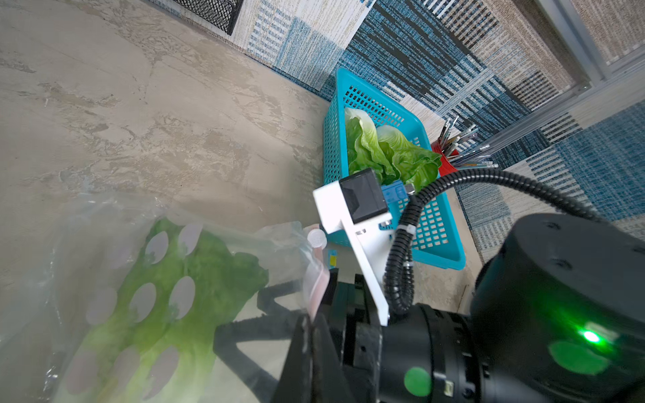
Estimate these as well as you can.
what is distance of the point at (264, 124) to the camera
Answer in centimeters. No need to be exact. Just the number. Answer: 43
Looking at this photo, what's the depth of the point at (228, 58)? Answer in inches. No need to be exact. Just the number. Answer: 18
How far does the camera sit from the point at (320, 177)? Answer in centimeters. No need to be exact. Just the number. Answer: 44
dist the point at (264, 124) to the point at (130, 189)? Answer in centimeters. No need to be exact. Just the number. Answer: 24
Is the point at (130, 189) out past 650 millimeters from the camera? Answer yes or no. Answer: No
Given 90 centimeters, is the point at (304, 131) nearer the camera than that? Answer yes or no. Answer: Yes
